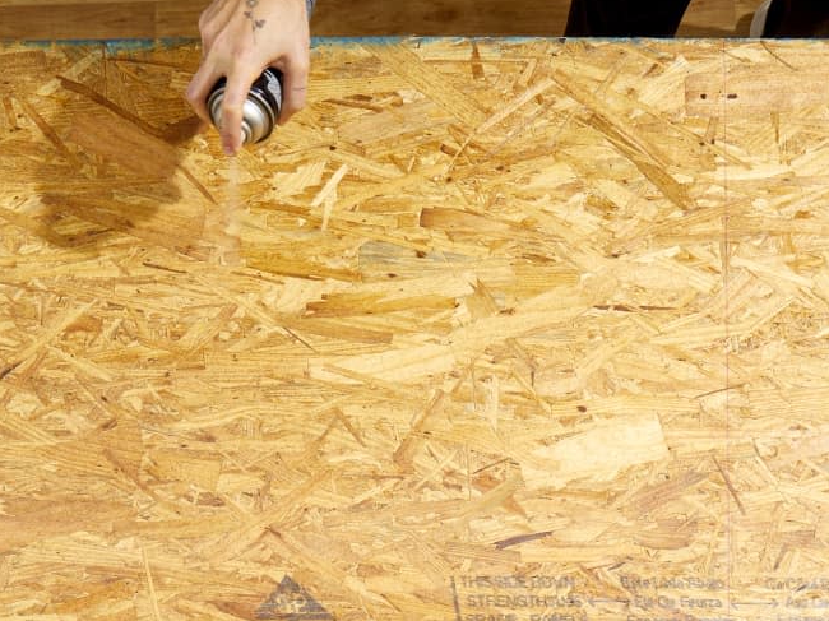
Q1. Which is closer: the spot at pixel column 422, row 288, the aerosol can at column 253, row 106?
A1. Closer: the aerosol can at column 253, row 106

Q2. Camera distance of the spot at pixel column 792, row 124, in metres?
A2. About 0.947 m from the camera.

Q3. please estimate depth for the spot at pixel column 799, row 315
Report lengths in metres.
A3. 0.941 m.

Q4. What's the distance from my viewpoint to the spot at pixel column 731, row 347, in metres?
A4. 0.938 m or so.

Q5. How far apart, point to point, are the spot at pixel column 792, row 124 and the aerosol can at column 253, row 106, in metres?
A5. Just about 0.544 m.

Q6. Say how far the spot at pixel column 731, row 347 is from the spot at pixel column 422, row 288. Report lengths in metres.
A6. Close to 0.314 m.

